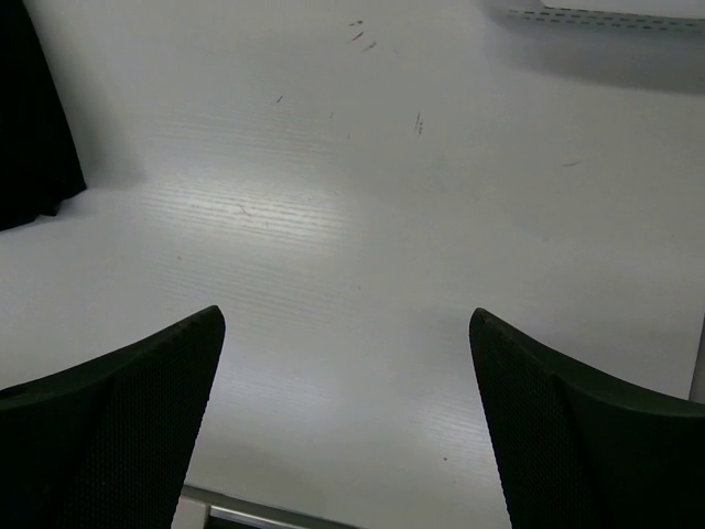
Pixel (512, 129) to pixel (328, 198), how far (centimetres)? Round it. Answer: 15 cm or so.
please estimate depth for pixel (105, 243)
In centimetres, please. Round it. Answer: Around 38 cm.
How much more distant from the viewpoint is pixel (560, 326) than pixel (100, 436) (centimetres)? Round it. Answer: My estimate is 25 cm.
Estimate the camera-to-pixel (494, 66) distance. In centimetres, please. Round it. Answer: Close to 33 cm.
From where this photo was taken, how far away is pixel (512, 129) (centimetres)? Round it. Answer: 33 cm or so.
